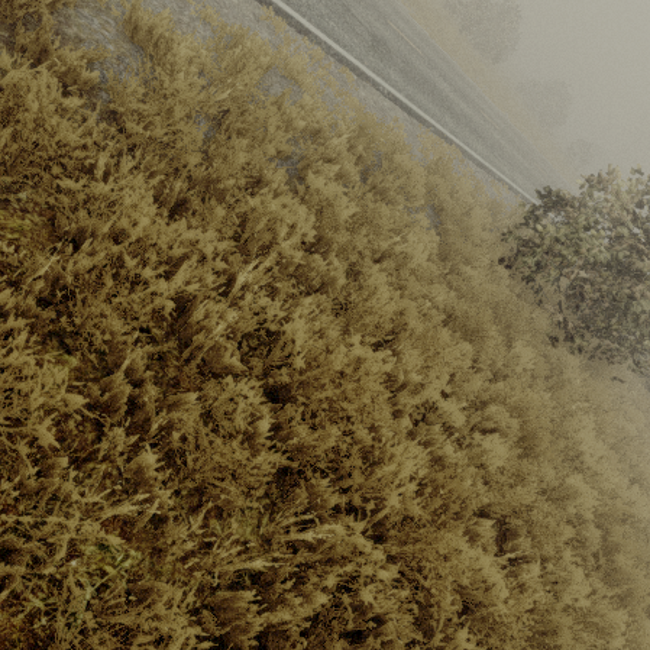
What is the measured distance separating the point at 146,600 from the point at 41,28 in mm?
3697

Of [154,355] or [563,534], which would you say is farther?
[563,534]

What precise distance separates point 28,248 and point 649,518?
9.78 meters

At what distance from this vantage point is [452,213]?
8085mm

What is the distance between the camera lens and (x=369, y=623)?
344 centimetres

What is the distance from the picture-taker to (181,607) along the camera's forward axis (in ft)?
8.08

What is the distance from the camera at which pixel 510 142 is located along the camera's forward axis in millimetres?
17792

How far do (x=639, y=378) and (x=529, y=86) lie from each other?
3155cm

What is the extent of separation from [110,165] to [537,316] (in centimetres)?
809

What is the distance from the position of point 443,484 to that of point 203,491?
210cm

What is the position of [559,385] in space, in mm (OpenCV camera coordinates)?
(3949, 999, 7609)

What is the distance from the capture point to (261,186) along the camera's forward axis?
477 cm

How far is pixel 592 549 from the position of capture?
6.17 m

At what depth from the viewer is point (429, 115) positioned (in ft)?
35.0

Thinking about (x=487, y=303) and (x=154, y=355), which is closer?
(x=154, y=355)

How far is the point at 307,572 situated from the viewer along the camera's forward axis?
318 centimetres

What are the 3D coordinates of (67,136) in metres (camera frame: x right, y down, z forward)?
(-1.63, -1.21, 2.97)

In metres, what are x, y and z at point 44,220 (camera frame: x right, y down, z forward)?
(-1.85, -0.71, 3.16)

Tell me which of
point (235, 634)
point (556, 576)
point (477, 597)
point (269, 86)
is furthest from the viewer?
point (269, 86)

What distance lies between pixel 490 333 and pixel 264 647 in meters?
4.64

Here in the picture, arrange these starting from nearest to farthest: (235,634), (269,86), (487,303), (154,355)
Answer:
(235,634)
(154,355)
(269,86)
(487,303)

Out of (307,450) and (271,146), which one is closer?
(307,450)
